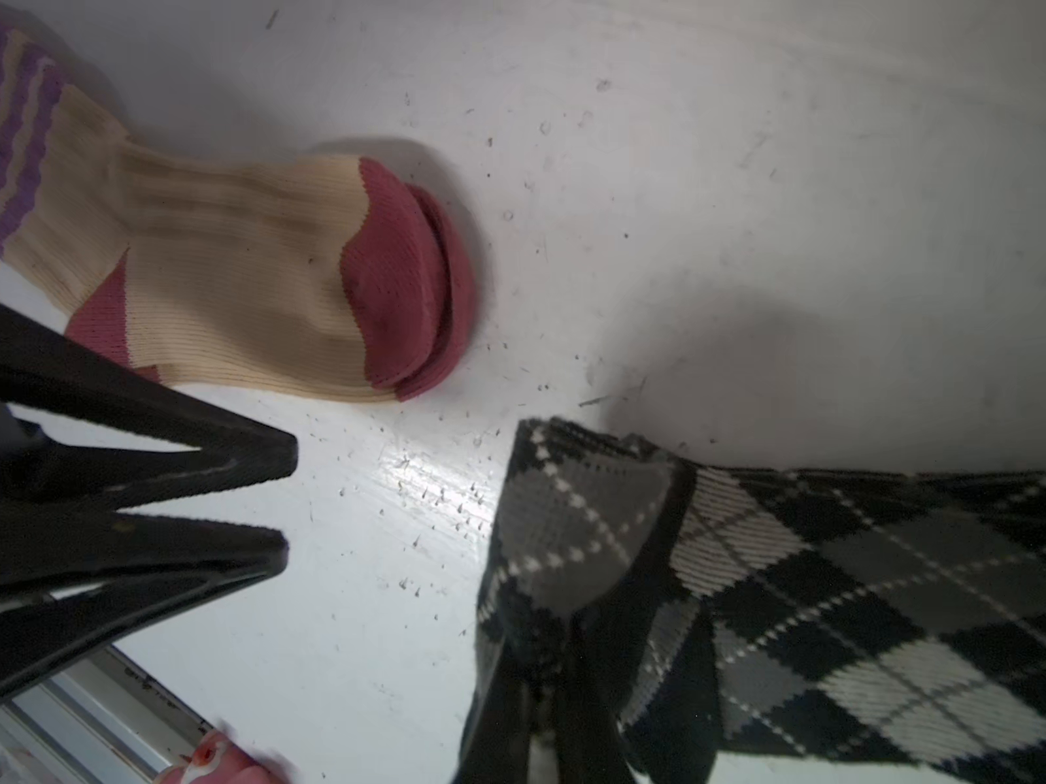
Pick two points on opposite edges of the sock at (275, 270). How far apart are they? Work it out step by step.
Real size ≈ 8.0 cm
Edge pixels: (264, 388), (285, 165)
Size in pixels = √((285 - 264)² + (388 - 165)²) = 224 px
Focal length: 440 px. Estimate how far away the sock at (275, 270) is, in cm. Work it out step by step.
Depth = focal length × real size / size in pixels = 440 × 8.0 / 224 = 15.7 cm
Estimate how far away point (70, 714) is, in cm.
23.2
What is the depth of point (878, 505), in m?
0.120
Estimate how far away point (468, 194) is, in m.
0.153
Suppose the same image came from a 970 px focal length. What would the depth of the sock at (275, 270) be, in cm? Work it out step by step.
Depth = focal length × real size / size in pixels = 970 × 8.0 / 224 = 34.6 cm
